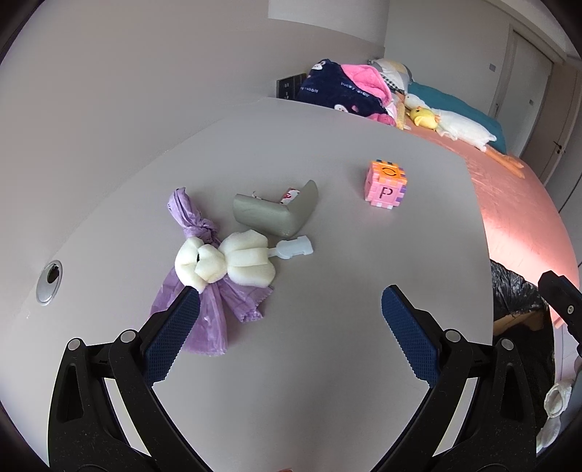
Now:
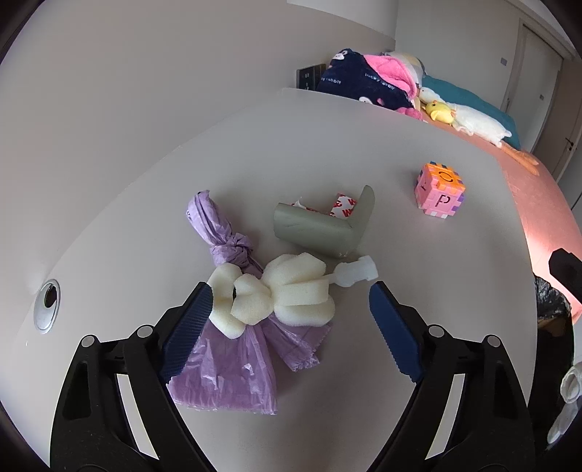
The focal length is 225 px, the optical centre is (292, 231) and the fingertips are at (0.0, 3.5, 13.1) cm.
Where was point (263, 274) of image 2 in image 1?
[220, 245]
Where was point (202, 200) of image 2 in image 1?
[179, 194]
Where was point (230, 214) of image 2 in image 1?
[202, 206]
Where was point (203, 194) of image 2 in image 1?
[180, 190]
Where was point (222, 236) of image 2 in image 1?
[193, 221]
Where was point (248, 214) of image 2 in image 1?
[217, 205]
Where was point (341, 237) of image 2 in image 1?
[282, 219]
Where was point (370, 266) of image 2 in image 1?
[305, 243]
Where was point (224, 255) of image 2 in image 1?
[193, 233]
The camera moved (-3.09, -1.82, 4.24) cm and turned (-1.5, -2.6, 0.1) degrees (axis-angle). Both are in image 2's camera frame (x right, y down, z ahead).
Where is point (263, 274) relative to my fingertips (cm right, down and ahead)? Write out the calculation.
Match in image 1: (220, 245)
Lens distortion: small
With the camera's turn undone = (220, 245) rotated by (1.5, 2.6, -0.1) degrees = (231, 239)
Parallax in y = 239 - 274 = -35 px
Pixels from centre = 239 - 231 = 8 px
Depth = (focal length * move down - pixels from centre * move ahead) / parallax = (225 * (-1.82) - 8 * 4.24) / (-35) = (-409.5 - 33.92) / (-35) = -443.42 / (-35) = 12.7 cm
Right of the camera = (x - centre x) * depth / focal length = (263 - 292) * 12.7 / 225 = -1.6 cm
Down from the camera = (y - centre y) * depth / focal length = (274 - 231) * 12.7 / 225 = 2.4 cm
Offset = (right, down, depth) - fingertips = (-1.6, 2.4, 12.7) - (0.0, 3.5, 13.1) = (-1.6, -1.1, -0.4) cm
Is that point where the fingertips would close? maybe
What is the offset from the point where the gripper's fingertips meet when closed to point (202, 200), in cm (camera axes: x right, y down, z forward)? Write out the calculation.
Match in image 1: (179, 194)
Lens distortion: too large to triangulate
Depth ≈ 15.7 cm
Right of the camera ≈ -6.8 cm
Down from the camera ≈ -2.3 cm
Offset = (right, down, depth) - fingertips = (-6.8, -2.3, 15.7) - (0.0, 3.5, 13.1) = (-6.8, -5.8, 2.6) cm
Is that point where the fingertips would close? no
